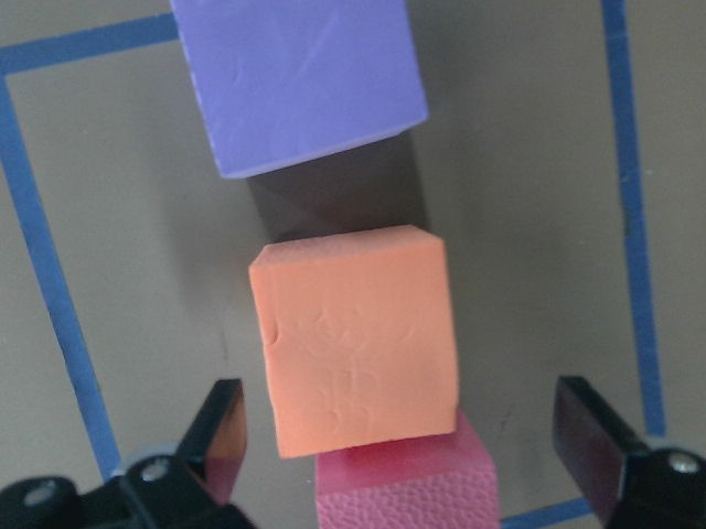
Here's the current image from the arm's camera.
Prompt: Guess how far the surface at (575, 94) is from the lens. [centimetres]
Response: 20.9

Prompt: Which of the two, the surface at (62, 179) or the surface at (451, 490), is further from the camera?
Response: surface at (62, 179)

Prompt: What depth would a depth sensor at the camera report for the surface at (483, 131)? [centimetres]
Response: 20.8

Prompt: how far away is the surface at (362, 75) from the surface at (451, 490)
[centimetres]
Response: 13.1

Prompt: Find the distance between the surface at (92, 271) and the camera. [centimetres]
Response: 20.3

Prompt: How far are the surface at (575, 94) and the surface at (483, 131) from each other? [centimetres]
Response: 4.1

Prompt: Is it the surface at (362, 75) or the surface at (210, 510) that's closer to the camera?
Response: surface at (210, 510)

Prompt: Give me the direct distance from the surface at (62, 179) to the surface at (210, 510). [centimetres]
Response: 16.4

